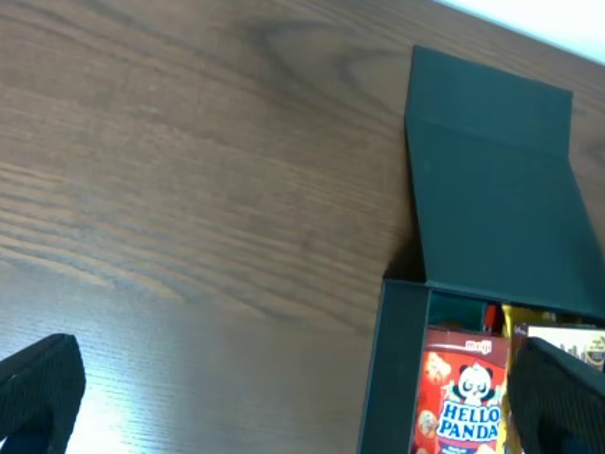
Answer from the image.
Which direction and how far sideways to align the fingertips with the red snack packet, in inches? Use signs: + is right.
5.2
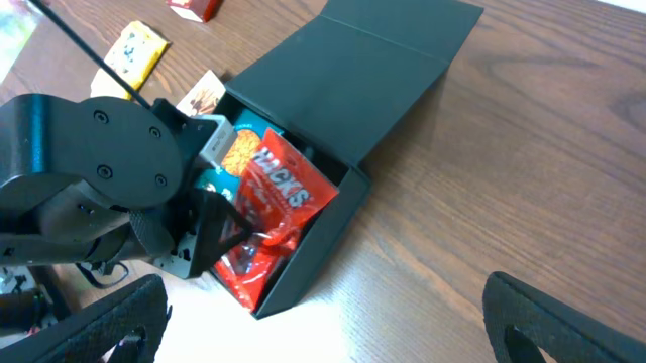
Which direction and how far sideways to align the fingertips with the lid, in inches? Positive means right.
0.8
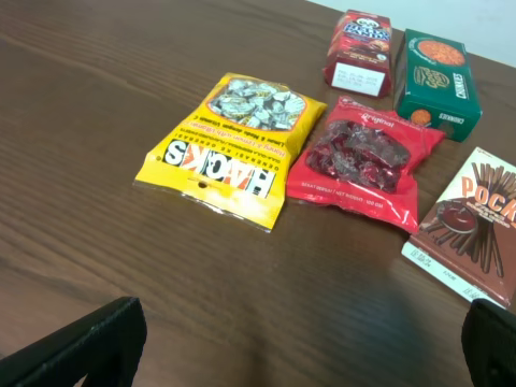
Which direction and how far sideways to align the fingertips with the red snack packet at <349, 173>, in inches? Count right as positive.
1.5
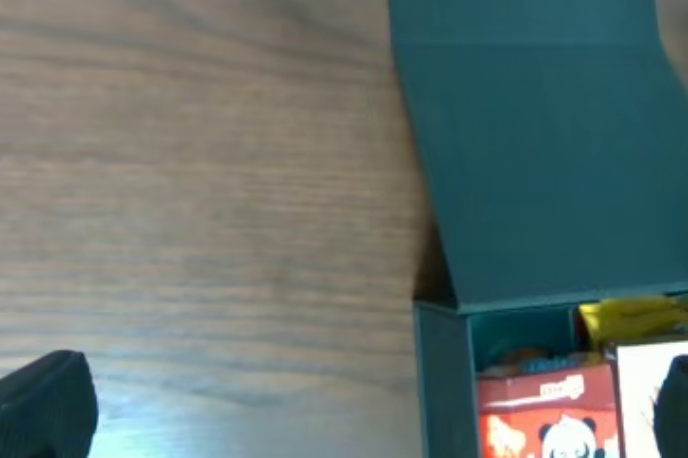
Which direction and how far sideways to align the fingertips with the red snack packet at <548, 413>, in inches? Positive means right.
3.4
